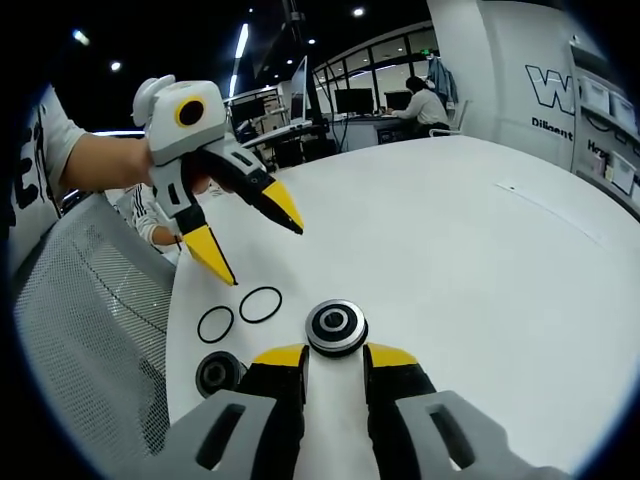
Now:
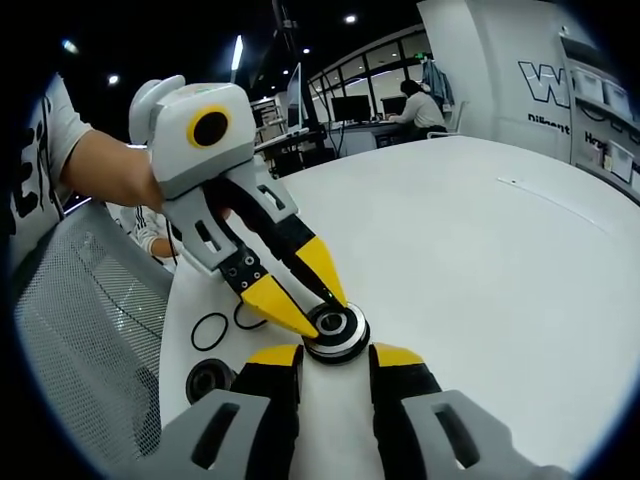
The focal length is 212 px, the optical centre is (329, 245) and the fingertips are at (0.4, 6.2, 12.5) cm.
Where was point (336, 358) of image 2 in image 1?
[338, 352]
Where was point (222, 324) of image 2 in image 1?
[228, 317]
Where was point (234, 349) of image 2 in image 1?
[241, 342]
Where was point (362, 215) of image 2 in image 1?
[361, 213]
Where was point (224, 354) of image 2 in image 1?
[232, 347]
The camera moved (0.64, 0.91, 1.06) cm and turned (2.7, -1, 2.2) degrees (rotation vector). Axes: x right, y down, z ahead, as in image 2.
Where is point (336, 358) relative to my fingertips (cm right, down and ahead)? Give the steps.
Same point in image 1: (338, 352)
Lens distortion: small
With the camera's turn undone = (338, 352) rotated by (-2.7, 1, -2.2) degrees = (346, 364)
Shift in x = 346 - 336 = 10 px
Pixels from centre = 346 - 329 = 17 px
Depth = (focal length × move right - pixels from centre × move ahead) / shift = (212 × 0.64 - 17 × 1.06) / 10 = (135.68 - 18.02) / 10 = 117.66 / 10 = 11.8 cm
Right of the camera ≈ 0.4 cm
Down from the camera ≈ 7.0 cm
Offset = (right, down, depth) - fingertips = (0.4, 7.0, 11.8) - (0.4, 6.2, 12.5) = (0.0, 0.8, -0.7) cm
Would the fingertips close on that exact spot? yes
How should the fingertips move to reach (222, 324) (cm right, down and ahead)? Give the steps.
Same point in image 1: (228, 317)
Lens distortion: too large to triangulate
Depth by eye ≈ 16.3 cm
Right of the camera ≈ -9.6 cm
Down from the camera ≈ 7.1 cm
Offset = (right, down, depth) - fingertips = (-9.6, 7.1, 16.3) - (0.4, 6.2, 12.5) = (-10.0, 0.9, 3.8) cm
Would the fingertips close on that exact spot? no
